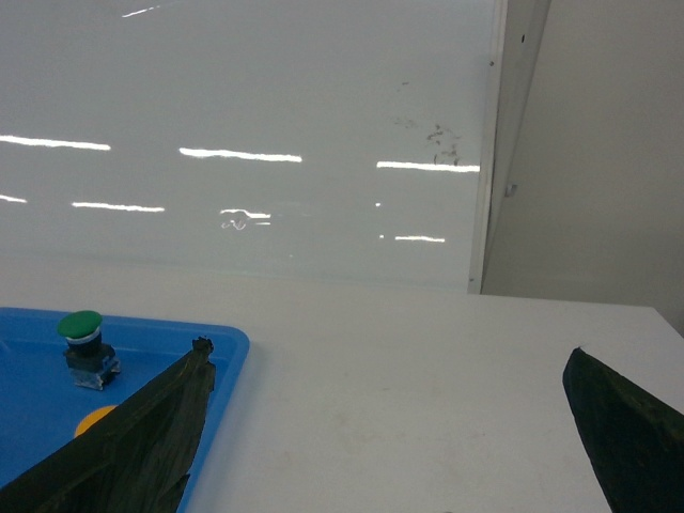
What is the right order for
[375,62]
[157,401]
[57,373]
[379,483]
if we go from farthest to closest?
1. [375,62]
2. [57,373]
3. [379,483]
4. [157,401]

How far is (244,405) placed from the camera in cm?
42.8

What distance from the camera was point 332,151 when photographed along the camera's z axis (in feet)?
2.081

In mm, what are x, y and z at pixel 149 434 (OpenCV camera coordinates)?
(-34, 29, 73)

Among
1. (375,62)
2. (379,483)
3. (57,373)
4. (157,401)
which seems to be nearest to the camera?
(157,401)

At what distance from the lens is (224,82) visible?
2.053 feet

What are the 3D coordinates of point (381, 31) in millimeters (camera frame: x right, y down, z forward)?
(46, -335, 607)

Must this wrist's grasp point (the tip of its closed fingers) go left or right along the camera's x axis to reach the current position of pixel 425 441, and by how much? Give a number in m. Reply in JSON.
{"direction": "right", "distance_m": 0.065}

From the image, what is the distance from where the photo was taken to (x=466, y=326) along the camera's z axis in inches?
22.27

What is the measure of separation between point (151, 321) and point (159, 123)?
324 mm

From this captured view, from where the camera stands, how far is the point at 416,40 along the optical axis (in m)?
0.608

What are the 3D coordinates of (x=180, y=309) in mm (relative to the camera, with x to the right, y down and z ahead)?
(-224, 60, 563)

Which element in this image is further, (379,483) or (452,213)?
(452,213)

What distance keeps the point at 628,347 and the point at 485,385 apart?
0.726 ft

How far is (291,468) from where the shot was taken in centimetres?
37.2

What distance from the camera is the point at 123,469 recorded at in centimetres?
6.7

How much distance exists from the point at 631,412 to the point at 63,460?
0.097 meters

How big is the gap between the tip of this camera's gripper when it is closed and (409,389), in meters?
0.383

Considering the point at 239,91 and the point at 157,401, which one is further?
the point at 239,91

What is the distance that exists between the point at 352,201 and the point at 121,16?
43.2 cm

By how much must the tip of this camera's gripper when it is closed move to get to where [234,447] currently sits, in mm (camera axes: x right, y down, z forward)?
(-113, 145, 285)

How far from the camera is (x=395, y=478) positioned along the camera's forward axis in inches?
14.61

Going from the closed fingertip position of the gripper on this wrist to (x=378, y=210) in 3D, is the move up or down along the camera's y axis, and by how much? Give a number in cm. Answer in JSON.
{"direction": "up", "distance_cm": 10.5}

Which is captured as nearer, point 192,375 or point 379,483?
point 192,375

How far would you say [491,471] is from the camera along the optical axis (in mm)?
381

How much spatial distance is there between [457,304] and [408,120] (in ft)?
0.916

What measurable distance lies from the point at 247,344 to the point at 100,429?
1.316 feet
